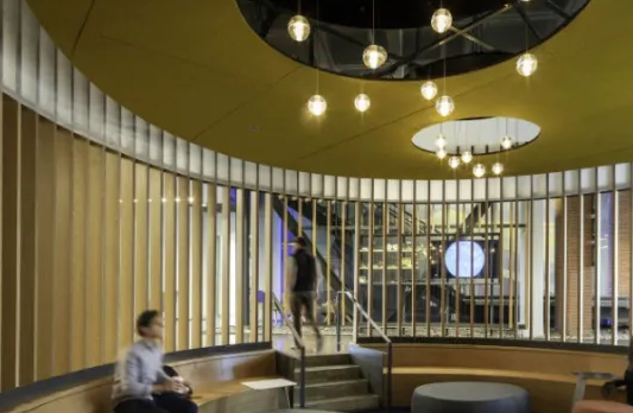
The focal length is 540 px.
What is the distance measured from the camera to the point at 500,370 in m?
7.43

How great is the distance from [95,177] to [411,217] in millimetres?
5245

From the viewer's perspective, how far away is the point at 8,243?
3884 millimetres

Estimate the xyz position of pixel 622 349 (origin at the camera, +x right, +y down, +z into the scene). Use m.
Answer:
(4.15, 1.93, 6.62)

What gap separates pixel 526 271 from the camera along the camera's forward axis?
8133mm

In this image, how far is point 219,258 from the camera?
7.20 metres

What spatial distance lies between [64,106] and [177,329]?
103 inches

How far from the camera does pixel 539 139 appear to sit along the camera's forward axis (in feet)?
19.6

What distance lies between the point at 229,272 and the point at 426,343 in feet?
10.6

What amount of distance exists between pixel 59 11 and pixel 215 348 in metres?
4.31

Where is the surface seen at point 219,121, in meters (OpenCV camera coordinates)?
(-0.90, -0.77, 5.56)

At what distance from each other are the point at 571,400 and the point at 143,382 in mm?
5127

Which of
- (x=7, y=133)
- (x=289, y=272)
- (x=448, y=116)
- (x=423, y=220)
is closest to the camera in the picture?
(x=7, y=133)

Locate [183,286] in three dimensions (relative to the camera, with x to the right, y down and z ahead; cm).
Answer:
(-150, 98, 634)

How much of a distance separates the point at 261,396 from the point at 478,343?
140 inches

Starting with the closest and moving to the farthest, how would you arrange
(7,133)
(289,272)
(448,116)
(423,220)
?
1. (7,133)
2. (448,116)
3. (289,272)
4. (423,220)

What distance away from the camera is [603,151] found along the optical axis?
625 cm

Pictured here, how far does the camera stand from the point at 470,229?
8716 mm

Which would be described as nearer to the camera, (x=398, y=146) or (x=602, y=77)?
(x=602, y=77)

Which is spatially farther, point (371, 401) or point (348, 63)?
point (371, 401)

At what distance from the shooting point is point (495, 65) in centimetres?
407

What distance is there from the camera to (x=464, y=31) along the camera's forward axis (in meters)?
4.26

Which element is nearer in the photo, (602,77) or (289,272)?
(602,77)
